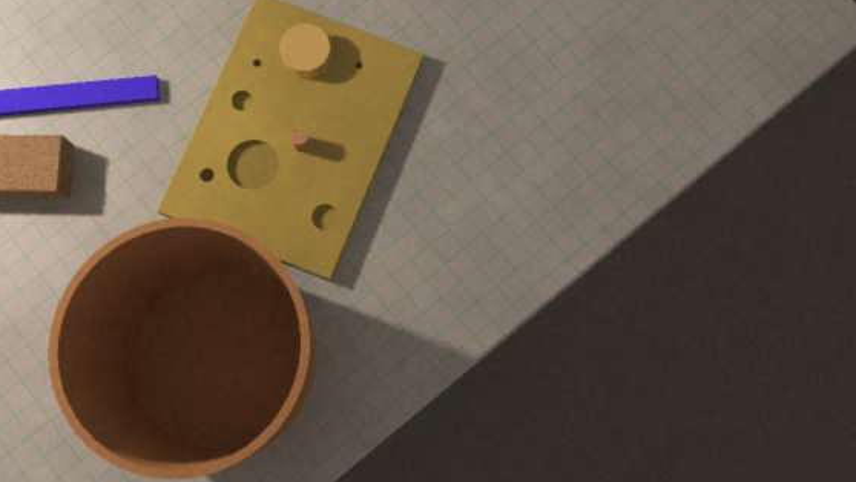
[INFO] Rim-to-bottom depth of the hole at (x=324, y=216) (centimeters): 0.4
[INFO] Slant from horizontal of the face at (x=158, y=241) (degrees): 88
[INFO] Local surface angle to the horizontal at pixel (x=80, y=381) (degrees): 87
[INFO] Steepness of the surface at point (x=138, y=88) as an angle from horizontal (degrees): 0
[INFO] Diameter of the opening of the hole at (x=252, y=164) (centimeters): 3.1
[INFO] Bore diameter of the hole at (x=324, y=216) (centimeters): 1.6
